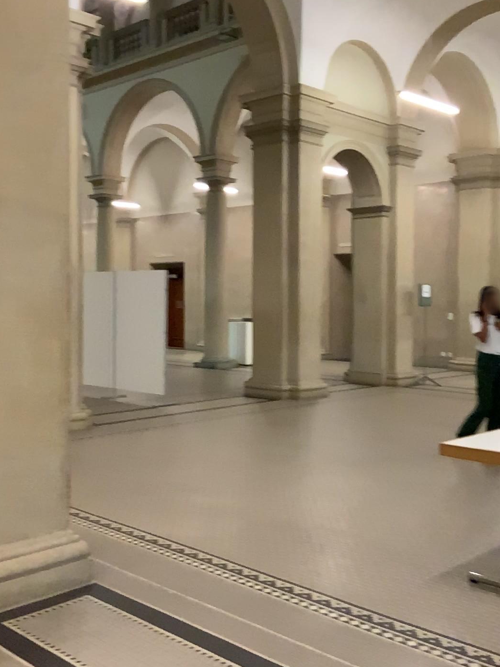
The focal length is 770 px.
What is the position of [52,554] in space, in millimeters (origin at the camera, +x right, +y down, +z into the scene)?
(-1011, 1131, 4006)

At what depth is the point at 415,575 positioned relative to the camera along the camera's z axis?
13.6ft

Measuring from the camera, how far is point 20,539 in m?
3.99

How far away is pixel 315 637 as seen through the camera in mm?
3464

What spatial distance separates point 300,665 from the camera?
3201 mm

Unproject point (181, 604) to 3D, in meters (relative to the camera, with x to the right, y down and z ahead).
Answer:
(-0.33, 1.33, 3.82)

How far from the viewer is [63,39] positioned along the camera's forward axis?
4025 mm

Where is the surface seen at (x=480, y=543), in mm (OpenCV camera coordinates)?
(1387, 1260, 4610)

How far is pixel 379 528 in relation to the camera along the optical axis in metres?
4.89

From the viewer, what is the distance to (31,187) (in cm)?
392

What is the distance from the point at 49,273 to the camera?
3.98 metres

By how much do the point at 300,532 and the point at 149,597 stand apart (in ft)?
4.06

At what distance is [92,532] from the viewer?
4.72 meters
